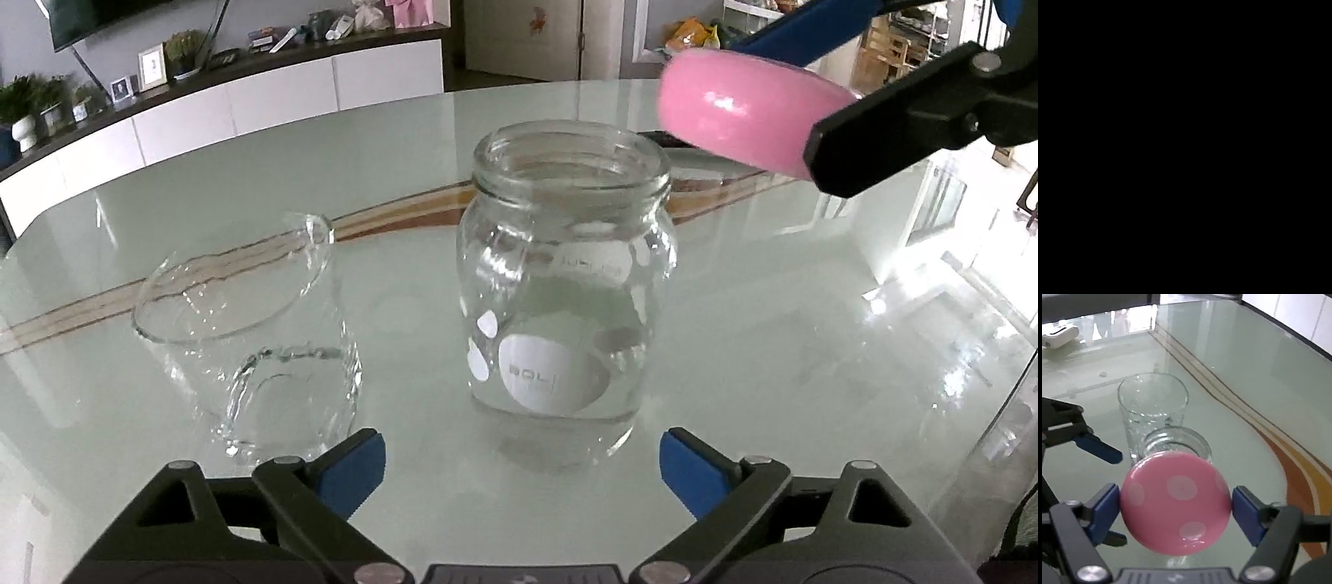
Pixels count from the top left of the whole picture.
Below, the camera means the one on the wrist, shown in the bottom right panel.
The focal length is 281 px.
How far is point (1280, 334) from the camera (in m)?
0.76
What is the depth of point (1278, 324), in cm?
229.6
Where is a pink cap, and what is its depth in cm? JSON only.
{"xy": [1176, 503], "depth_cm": 11.7}
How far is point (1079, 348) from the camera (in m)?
0.59
